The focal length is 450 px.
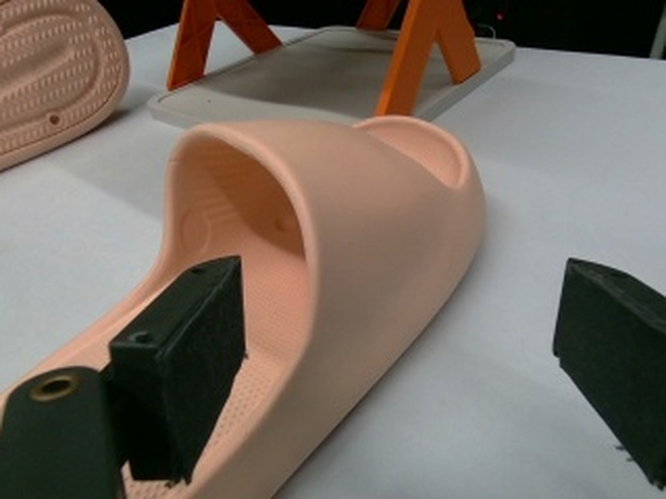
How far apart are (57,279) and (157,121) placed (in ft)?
0.669

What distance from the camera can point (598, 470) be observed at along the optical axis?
0.426 ft

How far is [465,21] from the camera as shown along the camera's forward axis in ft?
1.049

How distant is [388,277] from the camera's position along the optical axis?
0.490 ft

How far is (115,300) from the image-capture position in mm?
222

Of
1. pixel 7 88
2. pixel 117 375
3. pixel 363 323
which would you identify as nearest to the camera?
pixel 117 375

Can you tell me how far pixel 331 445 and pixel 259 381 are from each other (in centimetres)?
3.3

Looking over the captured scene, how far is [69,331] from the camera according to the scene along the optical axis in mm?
210

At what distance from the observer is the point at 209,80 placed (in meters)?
0.440

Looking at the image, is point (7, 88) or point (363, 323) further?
point (7, 88)

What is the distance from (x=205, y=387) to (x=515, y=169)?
238 millimetres

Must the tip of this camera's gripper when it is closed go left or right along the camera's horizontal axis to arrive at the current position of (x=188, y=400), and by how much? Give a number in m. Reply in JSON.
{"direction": "left", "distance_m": 0.037}

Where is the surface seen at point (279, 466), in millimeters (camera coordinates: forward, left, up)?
(132, 15, -63)

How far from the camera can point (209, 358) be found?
3.16 inches

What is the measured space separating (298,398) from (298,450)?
0.056ft

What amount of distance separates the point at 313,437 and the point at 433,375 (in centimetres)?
5.1

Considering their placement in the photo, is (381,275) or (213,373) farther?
(381,275)

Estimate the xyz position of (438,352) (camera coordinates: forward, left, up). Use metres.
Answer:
(0.171, -0.040, -0.039)

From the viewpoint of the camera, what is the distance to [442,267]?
0.171 m

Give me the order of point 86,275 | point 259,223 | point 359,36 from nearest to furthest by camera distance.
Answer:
1. point 259,223
2. point 86,275
3. point 359,36

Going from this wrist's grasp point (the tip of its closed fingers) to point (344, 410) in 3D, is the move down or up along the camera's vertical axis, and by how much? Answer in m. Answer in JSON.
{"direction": "down", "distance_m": 0.045}

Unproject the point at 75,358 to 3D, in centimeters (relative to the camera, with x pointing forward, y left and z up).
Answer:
(18.3, 10.1, -4.3)

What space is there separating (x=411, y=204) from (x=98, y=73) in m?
0.339

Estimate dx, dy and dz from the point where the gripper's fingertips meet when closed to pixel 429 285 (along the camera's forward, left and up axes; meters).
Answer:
(0.054, -0.021, -0.007)

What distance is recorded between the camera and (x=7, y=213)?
30.7 cm

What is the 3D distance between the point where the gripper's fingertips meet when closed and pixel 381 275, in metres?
0.036

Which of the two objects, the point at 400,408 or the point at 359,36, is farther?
the point at 359,36
